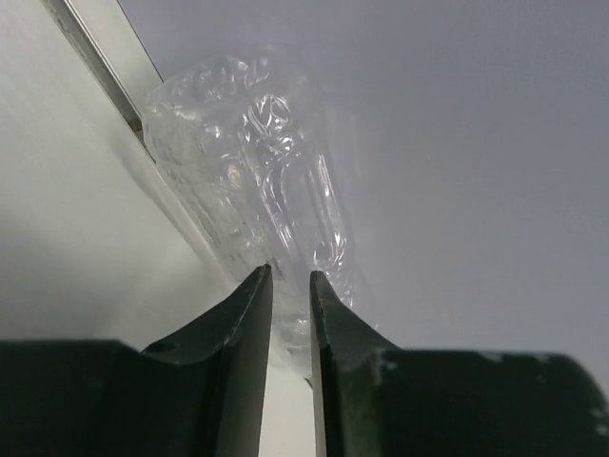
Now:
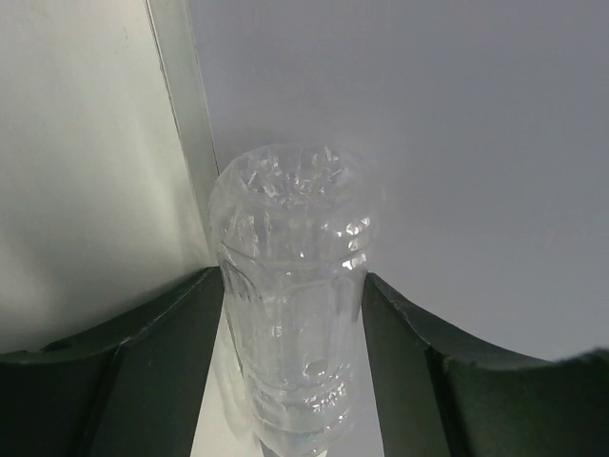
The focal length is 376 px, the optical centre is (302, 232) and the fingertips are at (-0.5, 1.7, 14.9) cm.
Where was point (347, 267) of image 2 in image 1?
[288, 142]
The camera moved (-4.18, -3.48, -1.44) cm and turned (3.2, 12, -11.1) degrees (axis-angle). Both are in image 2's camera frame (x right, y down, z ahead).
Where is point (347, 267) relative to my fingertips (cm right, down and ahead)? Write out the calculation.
Same point in image 1: (288, 142)
Lens distortion: small
With the camera's turn undone = (288, 142) rotated by (-3.2, -12, 11.1) degrees = (225, 153)
Disparity in x = 225 - 347 = -122 px
Pixels from centre = 225 - 302 = -77 px
Depth = (focal length * move right - pixels from centre * move ahead) / disparity = (376 * (-4.18) - (-77) * (-1.44)) / (-122) = (-1571.68 - 110.88) / (-122) = -1682.56 / (-122) = 13.8 cm
Right of the camera = (x - centre x) * depth / focal length = (347 - 302) * 13.8 / 376 = 1.7 cm
Down from the camera = (y - centre y) * depth / focal length = (267 - 232) * 13.8 / 376 = 1.3 cm
Offset = (right, down, depth) - fingertips = (1.7, 1.3, 13.8) - (-0.5, 1.7, 14.9) = (2.2, -0.4, -1.1) cm
Between the fingers? maybe
